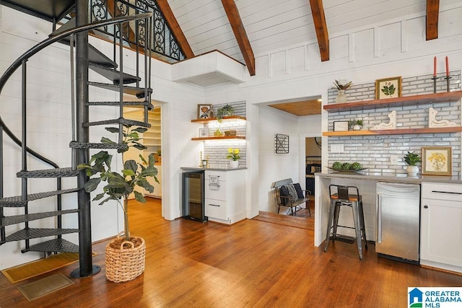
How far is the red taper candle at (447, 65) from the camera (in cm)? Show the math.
Edge pixels: (446, 55), (447, 77)
Actual size ≈ 25.7 cm
Size in pixels = √((447 - 446)² + (77 - 55)²) = 22 px
Focal length ≈ 250 px
Distance = focal length · actual size / size in pixels = 250 · 25.7 / 22 = 292.0 cm
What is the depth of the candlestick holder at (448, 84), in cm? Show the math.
Edge pixels: (448, 74), (446, 91)
Actual size ≈ 20.5 cm
Size in pixels = √((448 - 446)² + (91 - 74)²) = 17 px
Distance = focal length · actual size / size in pixels = 250 · 20.5 / 17 = 301.5 cm
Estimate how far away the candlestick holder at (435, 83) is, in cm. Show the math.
Edge pixels: (434, 75), (435, 93)
Actual size ≈ 21.3 cm
Size in pixels = √((435 - 434)² + (93 - 75)²) = 18 px
Distance = focal length · actual size / size in pixels = 250 · 21.3 / 18 = 295.8 cm
